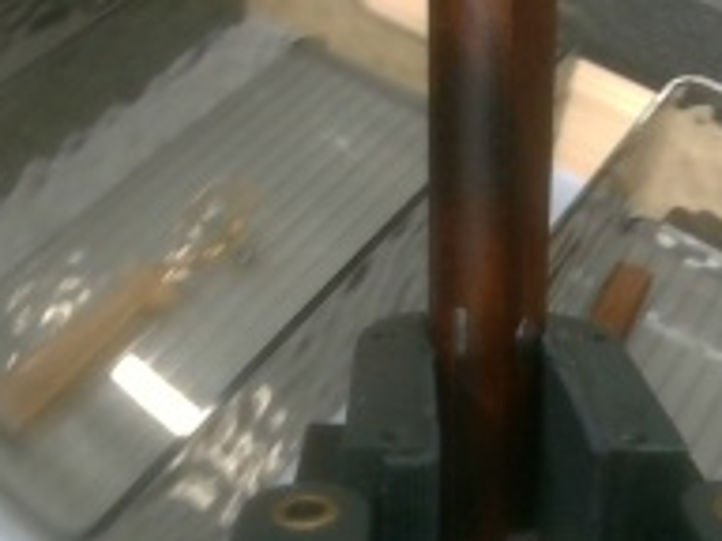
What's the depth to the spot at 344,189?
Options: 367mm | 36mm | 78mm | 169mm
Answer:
367mm
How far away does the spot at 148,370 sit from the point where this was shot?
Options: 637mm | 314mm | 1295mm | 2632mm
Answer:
314mm
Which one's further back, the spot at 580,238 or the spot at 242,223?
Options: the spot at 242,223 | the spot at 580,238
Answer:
the spot at 242,223
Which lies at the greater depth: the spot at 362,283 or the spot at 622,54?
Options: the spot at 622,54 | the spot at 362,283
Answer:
the spot at 622,54
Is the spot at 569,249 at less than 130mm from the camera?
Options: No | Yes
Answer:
No
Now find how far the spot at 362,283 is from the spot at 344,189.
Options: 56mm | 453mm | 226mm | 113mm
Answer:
113mm
